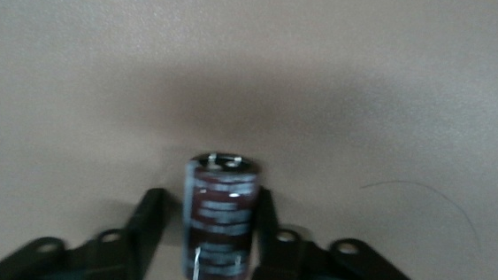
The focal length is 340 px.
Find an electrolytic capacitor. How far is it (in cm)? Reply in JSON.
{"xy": [222, 219], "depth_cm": 13.2}
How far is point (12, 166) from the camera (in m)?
0.152
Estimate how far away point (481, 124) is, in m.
0.156
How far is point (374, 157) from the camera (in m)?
0.156
